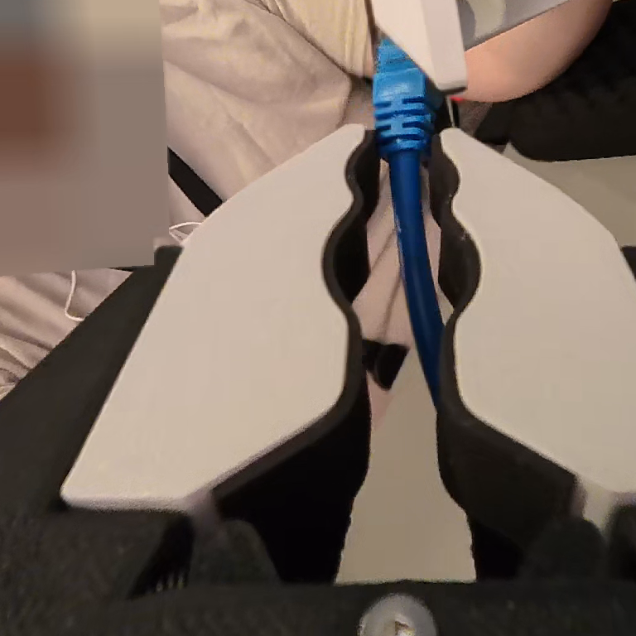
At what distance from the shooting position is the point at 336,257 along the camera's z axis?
97 millimetres

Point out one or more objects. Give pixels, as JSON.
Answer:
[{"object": "blue cord", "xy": [410, 229]}]

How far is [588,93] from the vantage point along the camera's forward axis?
0.371m

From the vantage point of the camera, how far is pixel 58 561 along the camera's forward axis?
6.9cm

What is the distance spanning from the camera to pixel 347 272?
0.338 feet
